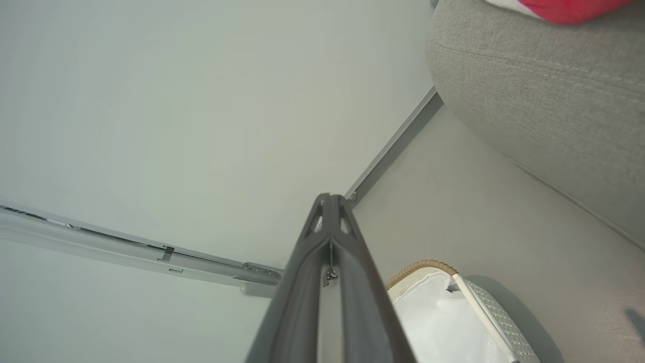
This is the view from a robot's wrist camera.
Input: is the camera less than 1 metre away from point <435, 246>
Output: Yep
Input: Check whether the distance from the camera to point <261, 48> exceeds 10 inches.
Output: Yep
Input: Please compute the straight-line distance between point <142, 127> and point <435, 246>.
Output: It comes to 729 millimetres.
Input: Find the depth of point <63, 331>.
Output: 472 millimetres, roughly.
